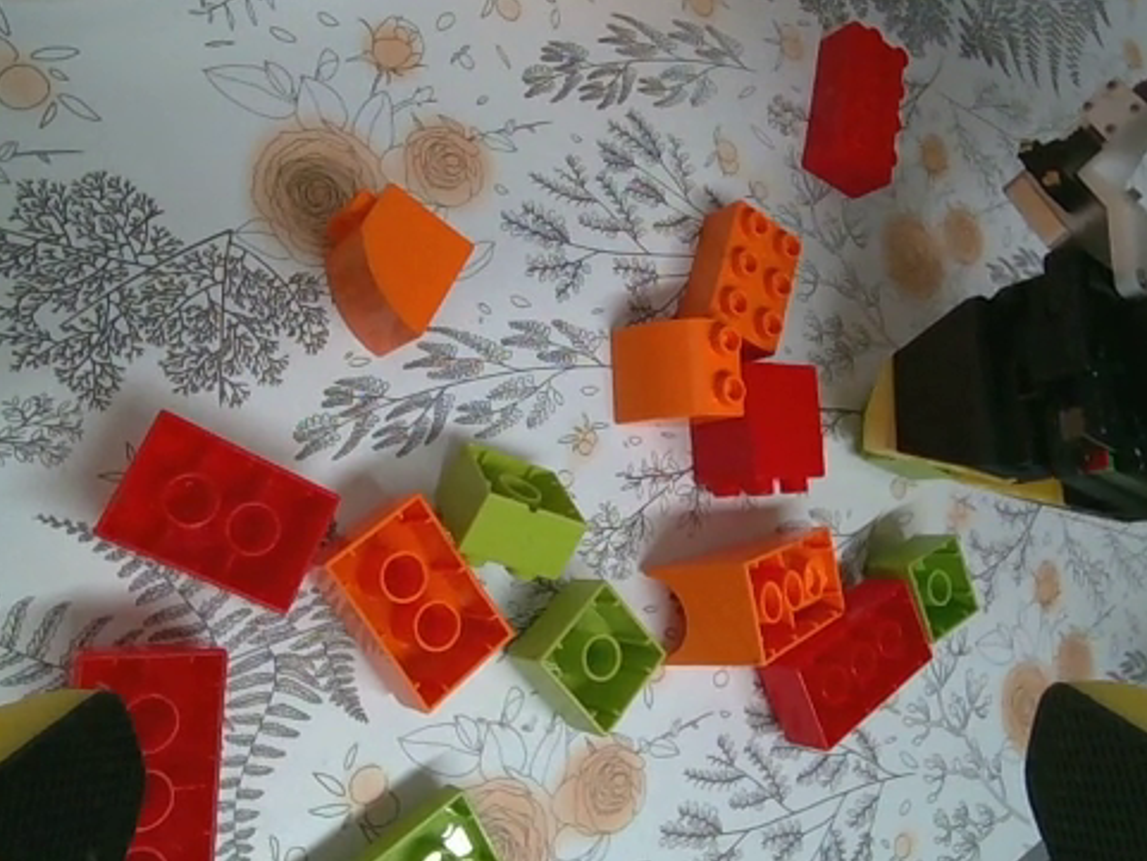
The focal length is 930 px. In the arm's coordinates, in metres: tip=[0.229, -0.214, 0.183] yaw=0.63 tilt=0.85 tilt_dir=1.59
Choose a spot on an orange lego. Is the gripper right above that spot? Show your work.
Orange lego: at (394, 256)
Where the gripper would land: (218, 650)
Offset right in the picture ≈ 0.032 m
Offset up in the picture ≈ 0.099 m
Picture right, in the arm's axes = (cos(yaw), sin(yaw)) = (cos(0.63), sin(0.63)) = (0.808, 0.589)
Picture up, in the arm's axes = (-sin(yaw), cos(yaw)) = (-0.589, 0.808)
Move = offset right × picture right + offset up × picture up = 0.032 × (0.808, 0.589) + 0.099 × (-0.589, 0.808) = (-0.032, 0.099) m
New position = tip + move = (0.229, -0.214) + (-0.032, 0.099) = (0.197, -0.115) m
Distance to move = √((-0.032)² + 0.099²) = 0.104 m
Lined up (within 0.02 m)? 0.104 ≥ 0.02, so no
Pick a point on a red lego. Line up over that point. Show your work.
Red lego: at (199, 506)
Where the gripper would land: (218, 650)
Offset right in the picture ≈ -0.011 m
Offset up in the picture ≈ 0.034 m
Picture right, in the arm's axes = (cos(yaw), sin(yaw)) = (cos(0.63), sin(0.63)) = (0.808, 0.589)
Picture up, in the arm's axes = (-sin(yaw), cos(yaw)) = (-0.589, 0.808)
Move = offset right × picture right + offset up × picture up = -0.011 × (0.808, 0.589) + 0.034 × (-0.589, 0.808) = (-0.029, 0.021) m
New position = tip + move = (0.229, -0.214) + (-0.029, 0.021) = (0.200, -0.193) m
Distance to move = √((-0.029)² + 0.021²) = 0.036 m
Lined up before the move (within 0.02 m)? 0.036 ≥ 0.02, so no
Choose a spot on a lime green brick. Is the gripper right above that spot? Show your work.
Lime green brick: at (590, 657)
Where the gripper would land: (218, 650)
Offset right in the picture ≈ 0.103 m
Offset up in the picture ≈ -0.006 m
Picture right, in the arm's axes = (cos(yaw), sin(yaw)) = (cos(0.63), sin(0.63)) = (0.808, 0.589)
Picture up, in the arm's axes = (-sin(yaw), cos(yaw)) = (-0.589, 0.808)
Move = offset right × picture right + offset up × picture up = 0.103 × (0.808, 0.589) + (-0.006) × (-0.589, 0.808) = (0.087, 0.056) m
New position = tip + move = (0.229, -0.214) + (0.087, 0.056) = (0.316, -0.158) m
Distance to move = √(0.087² + 0.056²) = 0.103 m
Lined up (within 0.02 m)? 0.103 ≥ 0.02, so no
